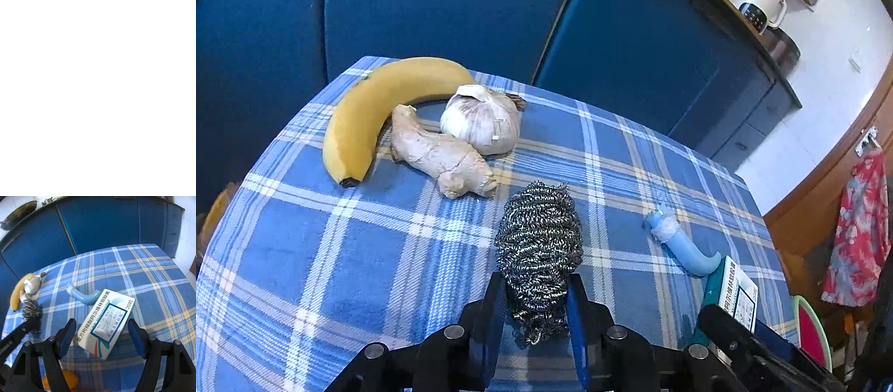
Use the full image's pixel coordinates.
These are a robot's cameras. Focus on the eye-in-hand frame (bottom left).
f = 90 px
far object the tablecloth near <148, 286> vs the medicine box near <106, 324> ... the tablecloth
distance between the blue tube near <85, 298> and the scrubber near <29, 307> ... 0.113 metres
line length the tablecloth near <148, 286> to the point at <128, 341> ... 0.099 metres
